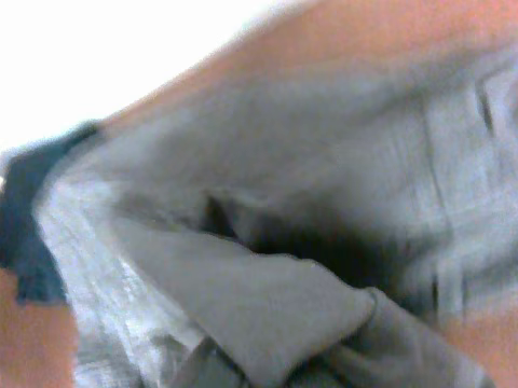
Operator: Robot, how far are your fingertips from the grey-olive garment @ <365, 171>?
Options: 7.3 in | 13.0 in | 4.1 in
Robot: 7.3 in
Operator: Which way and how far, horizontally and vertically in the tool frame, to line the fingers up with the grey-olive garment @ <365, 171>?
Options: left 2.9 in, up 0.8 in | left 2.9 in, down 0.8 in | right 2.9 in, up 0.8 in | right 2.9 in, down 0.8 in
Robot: right 2.9 in, down 0.8 in
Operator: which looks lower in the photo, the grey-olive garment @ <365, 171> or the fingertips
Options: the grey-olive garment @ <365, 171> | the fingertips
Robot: the fingertips
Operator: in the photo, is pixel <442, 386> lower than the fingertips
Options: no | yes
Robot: yes
